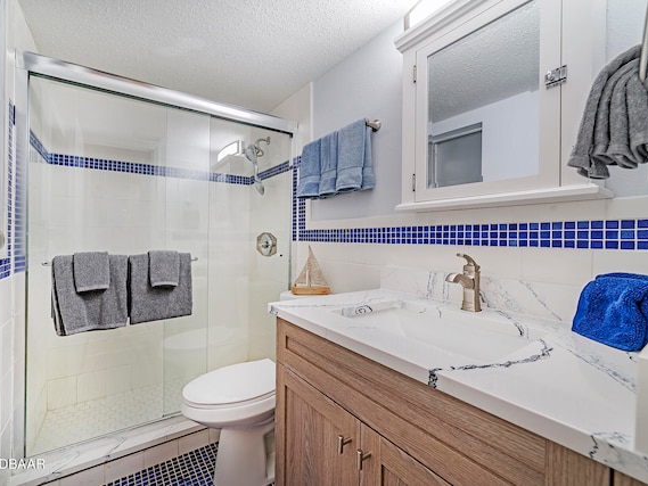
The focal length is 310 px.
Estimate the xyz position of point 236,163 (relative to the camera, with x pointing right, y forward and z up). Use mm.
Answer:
(-622, 2159, 563)

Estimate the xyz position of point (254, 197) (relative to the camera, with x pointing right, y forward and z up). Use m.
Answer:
(-0.51, 2.23, 0.33)

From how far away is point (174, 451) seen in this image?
1.63m

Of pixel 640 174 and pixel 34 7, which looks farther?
pixel 34 7

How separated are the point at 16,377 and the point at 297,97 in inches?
85.4

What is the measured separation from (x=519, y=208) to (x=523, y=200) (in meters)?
0.09

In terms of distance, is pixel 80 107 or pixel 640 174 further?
pixel 80 107

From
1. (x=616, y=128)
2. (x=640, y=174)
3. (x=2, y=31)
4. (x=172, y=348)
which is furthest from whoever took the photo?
(x=172, y=348)

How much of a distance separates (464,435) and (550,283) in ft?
2.05

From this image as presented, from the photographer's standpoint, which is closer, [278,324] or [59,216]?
[278,324]

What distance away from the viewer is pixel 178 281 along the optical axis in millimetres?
1787

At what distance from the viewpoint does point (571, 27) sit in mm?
858

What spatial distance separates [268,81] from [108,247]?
1406 mm

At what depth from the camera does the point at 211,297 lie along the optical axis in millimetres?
2091

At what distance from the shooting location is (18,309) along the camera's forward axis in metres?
1.33

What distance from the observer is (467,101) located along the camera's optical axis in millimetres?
1124

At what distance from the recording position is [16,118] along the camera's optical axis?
131 cm

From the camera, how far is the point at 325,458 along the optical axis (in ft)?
2.91

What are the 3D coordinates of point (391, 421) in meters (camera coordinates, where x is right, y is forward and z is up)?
(0.15, 0.70, -0.40)

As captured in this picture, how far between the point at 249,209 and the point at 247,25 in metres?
1.11

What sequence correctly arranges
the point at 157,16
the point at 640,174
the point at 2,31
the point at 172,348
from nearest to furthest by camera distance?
1. the point at 640,174
2. the point at 2,31
3. the point at 157,16
4. the point at 172,348

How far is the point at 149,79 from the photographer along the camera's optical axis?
6.50ft

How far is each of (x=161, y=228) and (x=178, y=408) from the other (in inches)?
42.5
